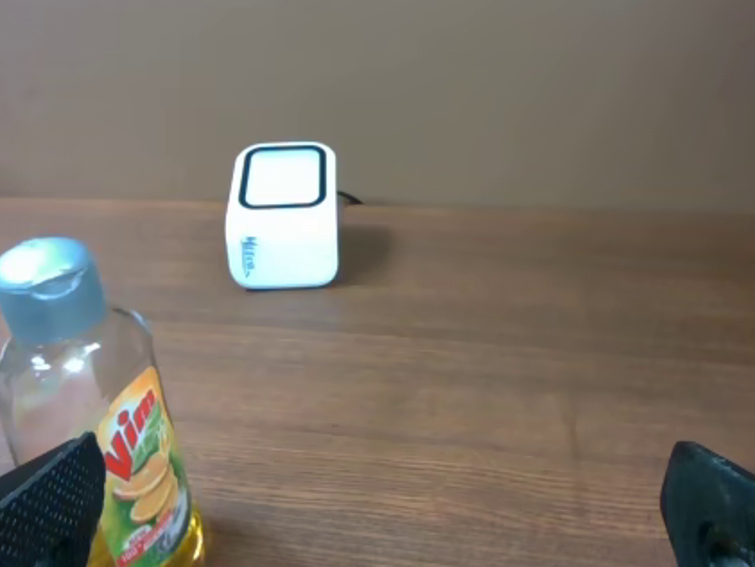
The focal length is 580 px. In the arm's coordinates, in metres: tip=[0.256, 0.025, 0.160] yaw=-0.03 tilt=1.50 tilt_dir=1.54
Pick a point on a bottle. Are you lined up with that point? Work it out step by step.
Bottle: pixel (76, 377)
Where the gripper would land if it went straight down: below the picture
Offset right in the picture ≈ -0.106 m
Offset up in the picture ≈ 0.086 m
Picture right, in the arm's axes = (cos(yaw), sin(yaw)) = (cos(-0.03), sin(-0.03)) = (1.000, -0.030)
Picture up, in the arm's axes = (-sin(yaw), cos(yaw)) = (0.030, 1.000)
Move = offset right × picture right + offset up × picture up = -0.106 × (1.000, -0.030) + 0.086 × (0.030, 1.000) = (-0.103, 0.089) m
New position = tip + move = (0.256, 0.025) + (-0.103, 0.089) = (0.153, 0.114) m
Length of the move = √((-0.103)² + 0.089²) = 0.136 m
Lined up (within 0.02 m)? 0.136 ≥ 0.02, so no
